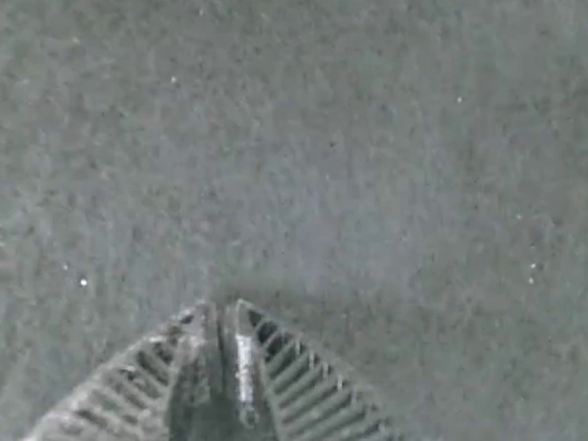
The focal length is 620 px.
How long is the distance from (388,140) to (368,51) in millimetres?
20

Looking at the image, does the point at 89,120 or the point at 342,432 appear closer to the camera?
the point at 342,432

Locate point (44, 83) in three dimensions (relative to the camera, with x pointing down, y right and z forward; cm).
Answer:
(-2.7, -4.9, 12.3)

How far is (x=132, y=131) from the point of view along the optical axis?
0.126 metres

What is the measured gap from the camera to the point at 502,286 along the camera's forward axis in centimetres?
13.9

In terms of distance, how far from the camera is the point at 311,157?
0.133 meters

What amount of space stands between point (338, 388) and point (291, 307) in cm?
3.1

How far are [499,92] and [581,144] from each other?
0.023 meters

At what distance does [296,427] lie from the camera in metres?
0.093

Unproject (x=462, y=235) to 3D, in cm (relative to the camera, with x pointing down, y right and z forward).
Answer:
(0.3, 3.7, 13.8)

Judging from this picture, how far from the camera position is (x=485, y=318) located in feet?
0.453

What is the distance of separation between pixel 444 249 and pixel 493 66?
42 millimetres

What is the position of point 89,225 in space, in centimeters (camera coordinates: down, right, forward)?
(0.1, -4.1, 12.3)

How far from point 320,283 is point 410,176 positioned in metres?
0.030

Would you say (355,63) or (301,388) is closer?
(301,388)

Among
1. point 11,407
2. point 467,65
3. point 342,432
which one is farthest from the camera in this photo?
point 467,65

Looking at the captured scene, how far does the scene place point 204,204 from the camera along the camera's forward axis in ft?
0.419

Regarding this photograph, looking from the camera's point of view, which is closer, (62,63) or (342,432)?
(342,432)

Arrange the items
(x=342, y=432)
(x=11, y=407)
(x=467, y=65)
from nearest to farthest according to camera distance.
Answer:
(x=342, y=432), (x=11, y=407), (x=467, y=65)

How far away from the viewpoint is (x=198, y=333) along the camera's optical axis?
11.3cm

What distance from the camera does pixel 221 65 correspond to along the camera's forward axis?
0.427 feet

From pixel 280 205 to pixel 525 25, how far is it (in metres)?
0.069

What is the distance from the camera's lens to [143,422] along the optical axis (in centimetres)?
9.1
